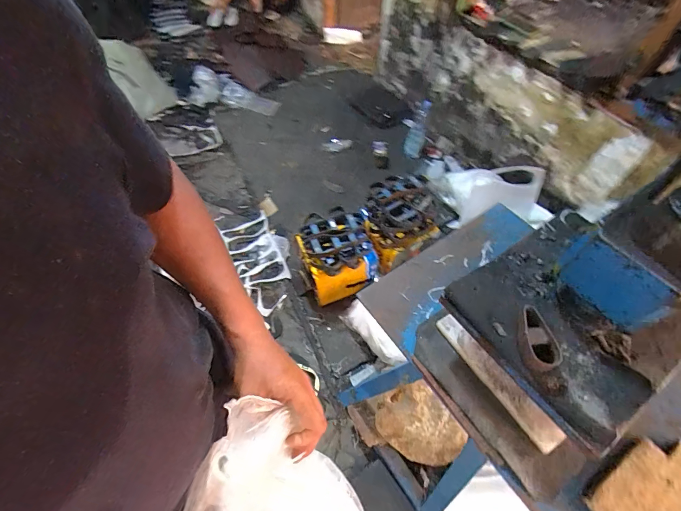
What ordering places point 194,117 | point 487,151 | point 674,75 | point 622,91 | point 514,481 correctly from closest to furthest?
point 514,481, point 674,75, point 622,91, point 487,151, point 194,117

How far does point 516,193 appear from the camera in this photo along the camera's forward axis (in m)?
1.328

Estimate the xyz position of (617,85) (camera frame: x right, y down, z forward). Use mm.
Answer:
(933, -574, 1144)

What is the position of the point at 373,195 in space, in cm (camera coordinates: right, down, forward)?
(12.7, -22.8, 129.5)

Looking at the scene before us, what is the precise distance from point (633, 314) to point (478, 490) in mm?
846

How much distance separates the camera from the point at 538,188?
128.5cm

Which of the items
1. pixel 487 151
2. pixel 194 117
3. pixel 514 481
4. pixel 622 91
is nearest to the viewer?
pixel 514 481

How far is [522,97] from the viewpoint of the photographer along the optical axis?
142.5 centimetres

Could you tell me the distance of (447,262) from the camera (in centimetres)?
67.7

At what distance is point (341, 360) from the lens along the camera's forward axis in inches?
51.38

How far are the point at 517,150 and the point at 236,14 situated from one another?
2052mm

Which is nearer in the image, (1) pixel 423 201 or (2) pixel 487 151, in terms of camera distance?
(1) pixel 423 201

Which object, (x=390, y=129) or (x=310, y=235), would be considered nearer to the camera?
(x=310, y=235)

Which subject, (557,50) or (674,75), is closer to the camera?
(674,75)

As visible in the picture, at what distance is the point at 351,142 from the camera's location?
1.867 meters

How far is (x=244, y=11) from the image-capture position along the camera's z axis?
7.559 ft

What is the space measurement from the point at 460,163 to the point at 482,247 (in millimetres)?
1304

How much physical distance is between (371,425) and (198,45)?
2.556 meters

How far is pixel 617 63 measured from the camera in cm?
110.7

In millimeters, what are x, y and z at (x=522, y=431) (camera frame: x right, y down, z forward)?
(262, 254, 489)

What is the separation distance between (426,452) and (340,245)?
69.1 centimetres

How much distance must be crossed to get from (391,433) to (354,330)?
0.402m

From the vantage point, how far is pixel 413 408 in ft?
3.311
